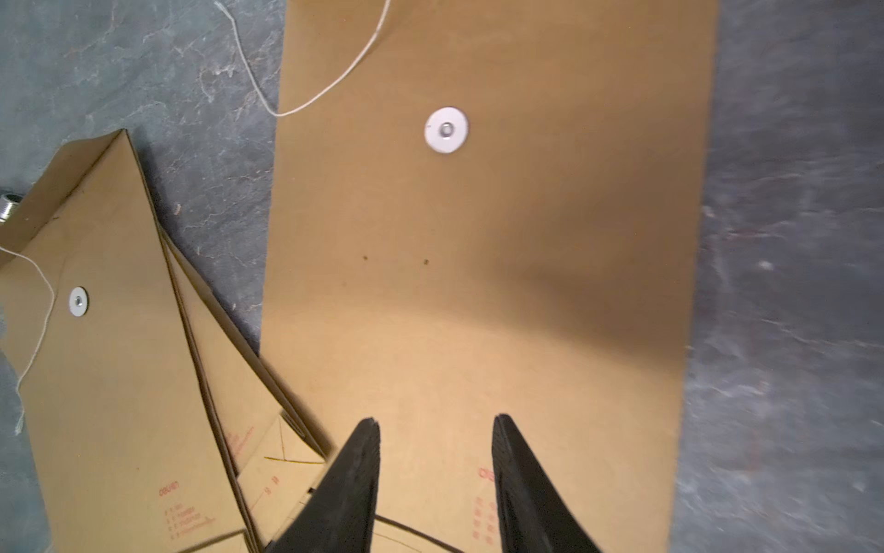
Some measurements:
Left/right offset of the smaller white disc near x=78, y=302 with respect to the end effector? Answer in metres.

Left by 0.323 m

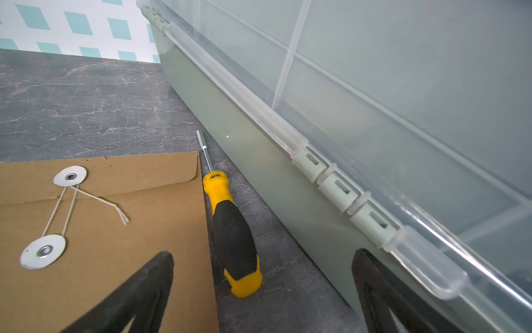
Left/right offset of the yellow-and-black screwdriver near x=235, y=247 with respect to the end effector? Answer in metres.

Left by 0.021 m

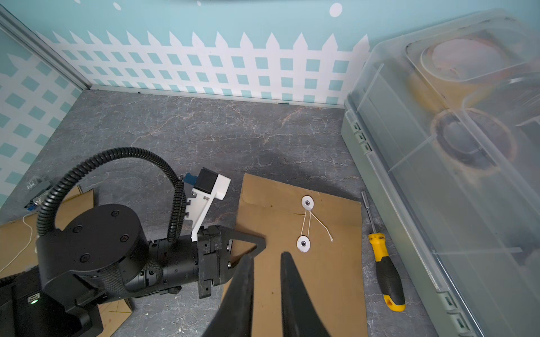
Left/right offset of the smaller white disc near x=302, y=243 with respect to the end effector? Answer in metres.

Right by 0.063 m

